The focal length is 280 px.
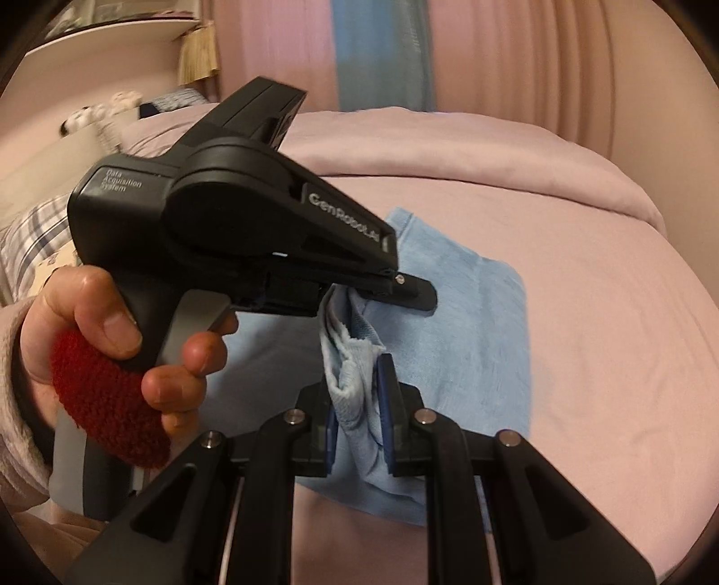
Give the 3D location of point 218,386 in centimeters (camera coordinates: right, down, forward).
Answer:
(-11.2, 7.2, 18.8)

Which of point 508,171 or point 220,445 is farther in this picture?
point 508,171

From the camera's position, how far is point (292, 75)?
108.7cm

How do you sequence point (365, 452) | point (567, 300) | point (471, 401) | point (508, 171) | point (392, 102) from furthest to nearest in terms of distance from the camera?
point (392, 102)
point (508, 171)
point (567, 300)
point (471, 401)
point (365, 452)

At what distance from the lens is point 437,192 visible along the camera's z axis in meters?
0.47

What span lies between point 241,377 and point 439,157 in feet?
1.69

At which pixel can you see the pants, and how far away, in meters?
[472, 324], 0.162 meters

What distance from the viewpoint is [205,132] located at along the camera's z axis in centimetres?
8.5

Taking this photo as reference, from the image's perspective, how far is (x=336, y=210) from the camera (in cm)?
8.6

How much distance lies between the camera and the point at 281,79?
43.73 inches

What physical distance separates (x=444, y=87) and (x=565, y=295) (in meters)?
1.18

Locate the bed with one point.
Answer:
(607, 338)

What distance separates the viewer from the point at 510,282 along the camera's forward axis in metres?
0.18

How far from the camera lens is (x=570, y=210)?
40.8 centimetres

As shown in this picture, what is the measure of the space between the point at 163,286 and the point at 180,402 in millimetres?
44

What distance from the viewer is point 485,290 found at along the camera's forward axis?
6.98 inches

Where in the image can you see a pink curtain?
[517, 59]

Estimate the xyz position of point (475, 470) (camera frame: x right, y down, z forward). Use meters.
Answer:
(0.033, 0.051, 0.064)

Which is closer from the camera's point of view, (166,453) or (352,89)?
(166,453)

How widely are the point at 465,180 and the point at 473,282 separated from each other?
412 mm
